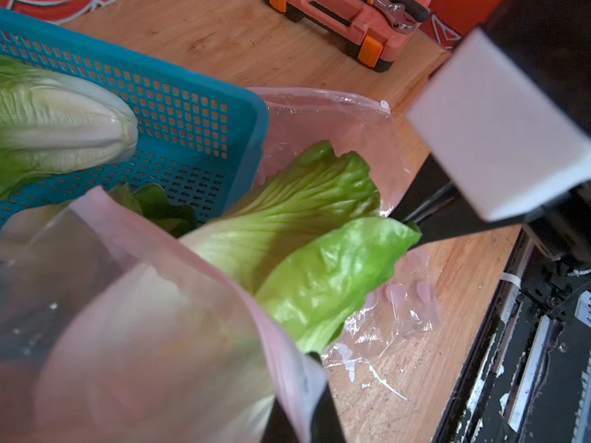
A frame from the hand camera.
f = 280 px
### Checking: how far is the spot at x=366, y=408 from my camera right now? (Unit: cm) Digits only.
30.4

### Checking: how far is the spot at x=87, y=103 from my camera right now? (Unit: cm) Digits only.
28.3

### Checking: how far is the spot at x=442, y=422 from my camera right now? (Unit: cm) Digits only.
31.3

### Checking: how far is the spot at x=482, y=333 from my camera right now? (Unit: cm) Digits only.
35.7

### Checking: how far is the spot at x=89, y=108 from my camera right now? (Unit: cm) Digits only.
28.4

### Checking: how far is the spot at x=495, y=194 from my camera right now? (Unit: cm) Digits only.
6.8

